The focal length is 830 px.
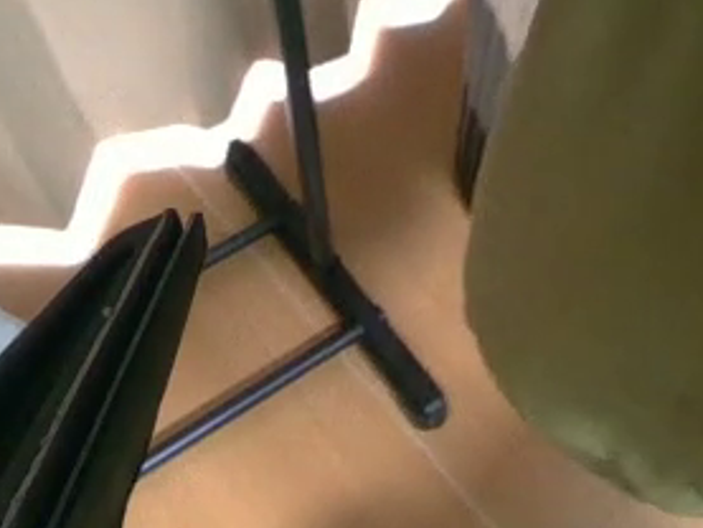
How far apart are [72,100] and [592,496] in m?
0.678

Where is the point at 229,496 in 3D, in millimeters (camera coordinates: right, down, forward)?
(-119, 228, 833)

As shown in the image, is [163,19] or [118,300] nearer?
[118,300]

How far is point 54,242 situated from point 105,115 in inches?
6.41

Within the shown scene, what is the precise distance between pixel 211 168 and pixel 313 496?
1.447ft

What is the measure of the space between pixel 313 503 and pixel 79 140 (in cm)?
47.4

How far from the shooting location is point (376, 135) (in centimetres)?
107.9

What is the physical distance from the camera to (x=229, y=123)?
1.058 meters

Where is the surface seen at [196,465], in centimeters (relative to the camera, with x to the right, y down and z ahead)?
(-15.4, 20.2, 85.2)

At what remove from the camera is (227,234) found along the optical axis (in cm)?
101.4

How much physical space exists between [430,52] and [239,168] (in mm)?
312

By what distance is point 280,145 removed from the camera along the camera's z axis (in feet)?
3.509

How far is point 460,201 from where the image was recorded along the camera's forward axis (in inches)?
39.74

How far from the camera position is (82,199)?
1.012 m

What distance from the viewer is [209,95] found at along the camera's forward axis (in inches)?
39.85

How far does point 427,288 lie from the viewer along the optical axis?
3.159 ft

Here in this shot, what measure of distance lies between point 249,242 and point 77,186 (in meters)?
0.205

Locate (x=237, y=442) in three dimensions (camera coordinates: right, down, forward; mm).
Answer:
(-115, 182, 861)

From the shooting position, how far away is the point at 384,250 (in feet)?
3.257

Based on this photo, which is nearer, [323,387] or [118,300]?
[118,300]

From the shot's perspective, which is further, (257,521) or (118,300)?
(257,521)
